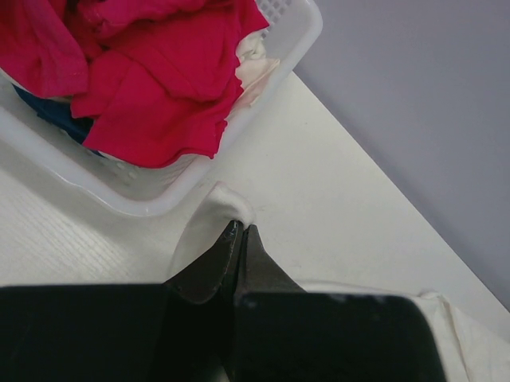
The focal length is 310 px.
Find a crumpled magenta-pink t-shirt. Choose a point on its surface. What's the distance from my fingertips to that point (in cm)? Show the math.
Where the fingertips would meet: pixel (242, 230), depth: about 14.9 cm
Crumpled magenta-pink t-shirt: pixel (151, 88), depth: about 25.1 cm
Forward = object depth - fingertip depth = 25.1 - 14.9 = 10.2 cm
Right of the fingertips: about -7.7 cm
Down from the fingertips: about -10.2 cm
Distance = sqrt(forward^2 + right^2 + down^2) = sqrt(10.2^2 + (-7.7)^2 + (-10.2)^2) = 16.4 cm
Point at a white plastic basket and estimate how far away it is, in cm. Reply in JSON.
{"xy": [297, 44], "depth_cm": 35.7}
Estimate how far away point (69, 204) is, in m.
0.31
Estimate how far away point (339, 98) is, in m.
0.48
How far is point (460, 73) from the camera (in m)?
0.36
